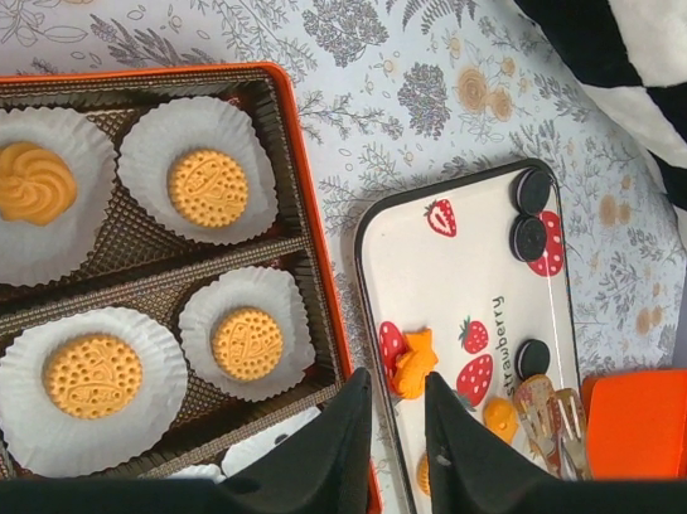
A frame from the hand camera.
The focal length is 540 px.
[request] If the photo is trimmed a little at a time from the top, which of the round golden cookie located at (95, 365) or the white paper cup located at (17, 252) gets cut off first?
[reply] the white paper cup
[request] Counting pixel columns from the left edge, does the white paper cup come after the middle column?
[reply] no
